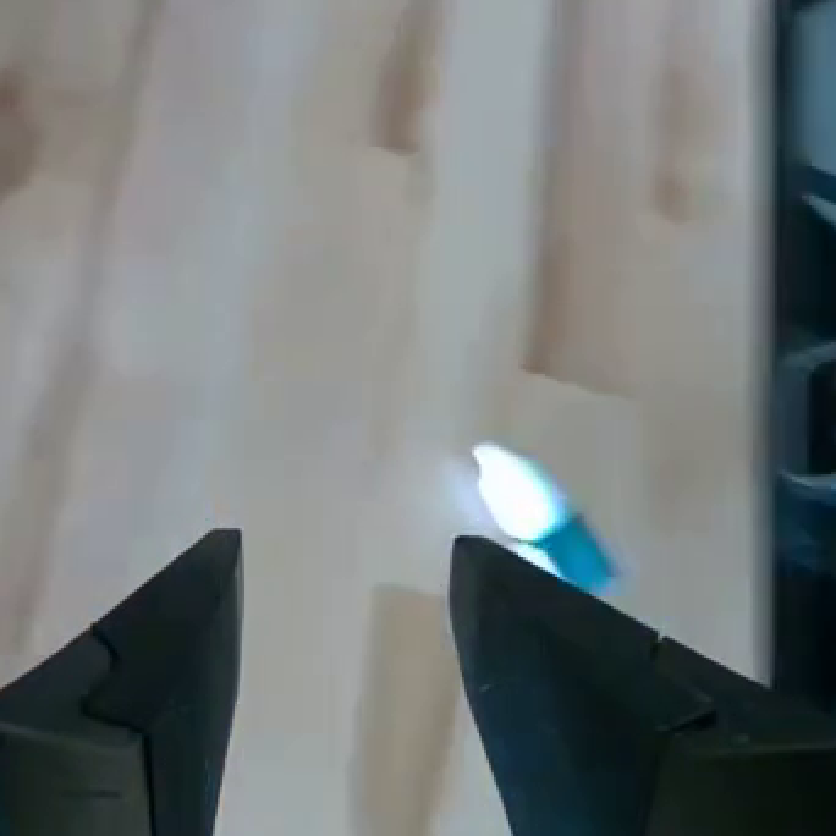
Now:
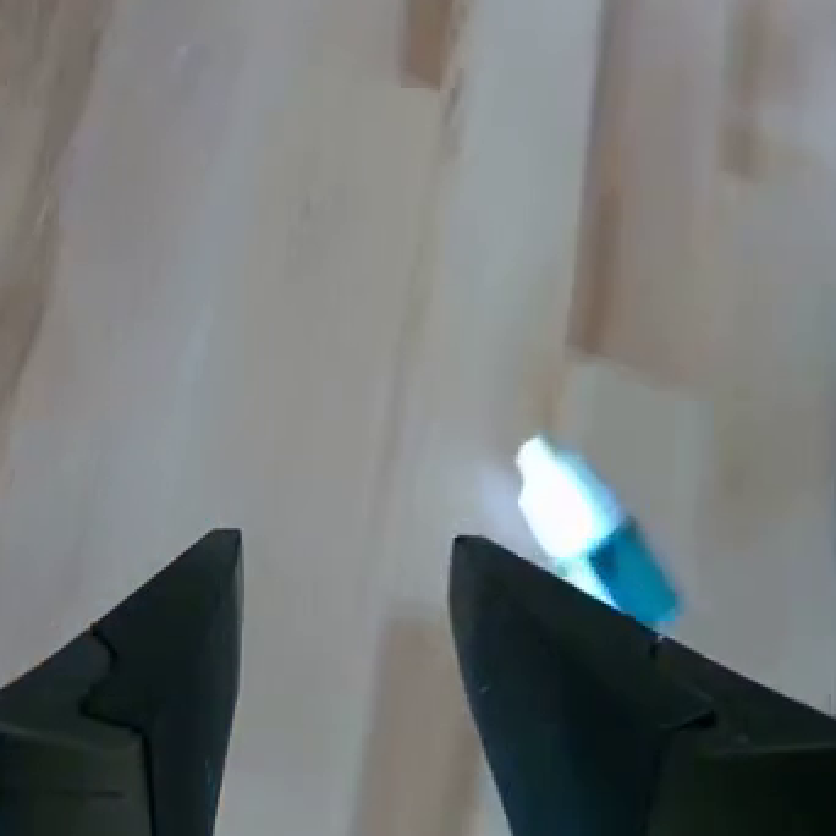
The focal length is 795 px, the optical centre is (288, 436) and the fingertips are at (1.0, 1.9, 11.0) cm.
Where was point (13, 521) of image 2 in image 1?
[81, 517]
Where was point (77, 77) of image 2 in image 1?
[115, 158]
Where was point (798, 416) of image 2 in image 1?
[716, 422]
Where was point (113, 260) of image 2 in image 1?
[151, 305]
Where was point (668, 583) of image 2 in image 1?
[610, 560]
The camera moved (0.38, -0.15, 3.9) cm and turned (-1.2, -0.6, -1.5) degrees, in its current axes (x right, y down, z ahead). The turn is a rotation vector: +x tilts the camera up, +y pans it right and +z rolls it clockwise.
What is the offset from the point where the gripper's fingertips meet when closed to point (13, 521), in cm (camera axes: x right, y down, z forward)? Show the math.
Same point in image 1: (81, 517)
Lens distortion: small
With the camera's turn undone = (81, 517) rotated by (1.2, 0.6, 1.5) degrees = (88, 495)
Disparity in x = 88 - 13 = 75 px
Pixels from centre = 88 - 288 = -200 px
Depth = (focal length * move right - pixels from centre * move ahead) / disparity = (795 * 0.38 - (-200) * 3.9) / 75 = (302.1 - (-780)) / 75 = 1082.1 / 75 = 14.4 cm
Right of the camera = (x - centre x) * depth / focal length = (13 - 288) * 14.4 / 795 = -5.0 cm
Down from the camera = (y - centre y) * depth / focal length = (521 - 436) * 14.4 / 795 = 1.5 cm
Offset = (right, down, depth) - fingertips = (-5.0, 1.5, 14.4) - (1.0, 1.9, 11.0) = (-6.0, -0.4, 3.4) cm
Would the fingertips close on that exact spot? no
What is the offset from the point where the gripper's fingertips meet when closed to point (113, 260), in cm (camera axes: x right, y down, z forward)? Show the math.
Same point in image 1: (151, 305)
Lens distortion: small
With the camera's turn undone = (151, 305) rotated by (1.2, 0.6, 1.5) degrees = (163, 285)
Disparity in x = 163 - 113 = 50 px
Pixels from centre = 163 - 288 = -125 px
Depth = (focal length * move right - pixels from centre * move ahead) / disparity = (795 * 0.38 - (-125) * 3.9) / 50 = (302.1 - (-487.5)) / 50 = 789.6 / 50 = 15.8 cm
Right of the camera = (x - centre x) * depth / focal length = (113 - 288) * 15.8 / 795 = -3.5 cm
Down from the camera = (y - centre y) * depth / focal length = (260 - 436) * 15.8 / 795 = -3.5 cm
Offset = (right, down, depth) - fingertips = (-3.5, -3.5, 15.8) - (1.0, 1.9, 11.0) = (-4.5, -5.4, 4.8) cm
Would the fingertips close on that exact spot? no
